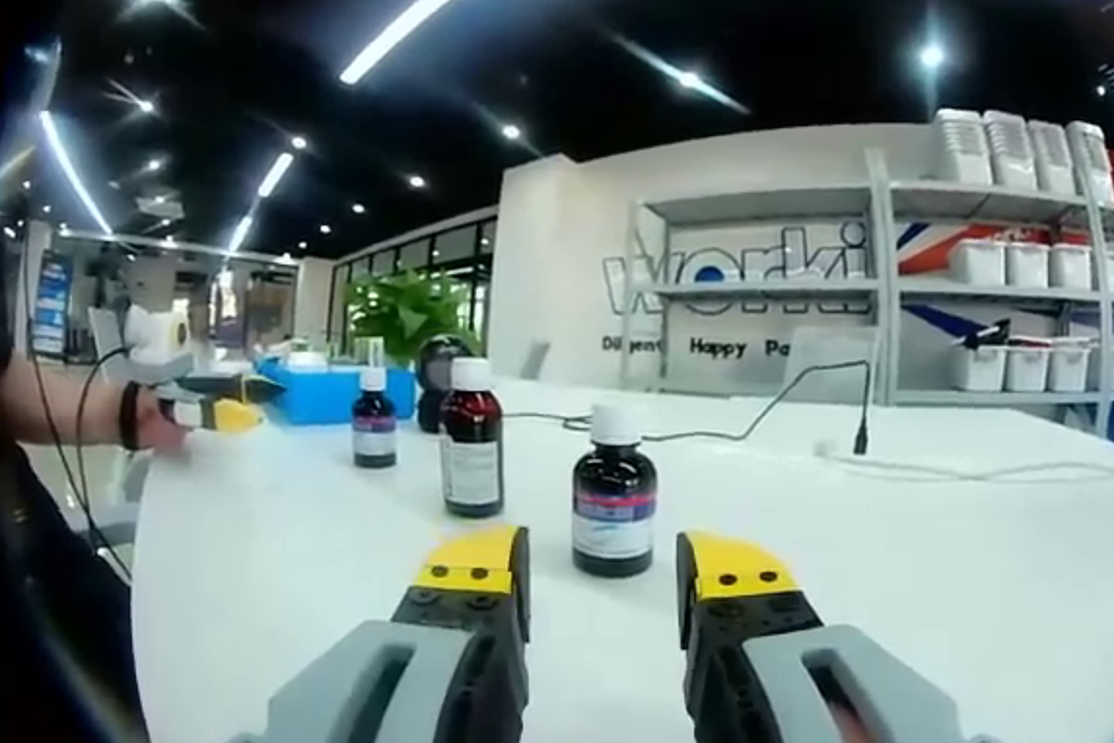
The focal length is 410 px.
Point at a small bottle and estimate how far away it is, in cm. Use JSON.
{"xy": [615, 477], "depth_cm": 20.3}
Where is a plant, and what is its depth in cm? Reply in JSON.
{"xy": [403, 308], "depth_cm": 81.9}
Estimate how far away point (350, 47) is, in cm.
193.0
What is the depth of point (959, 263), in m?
1.63
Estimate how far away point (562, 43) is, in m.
2.30
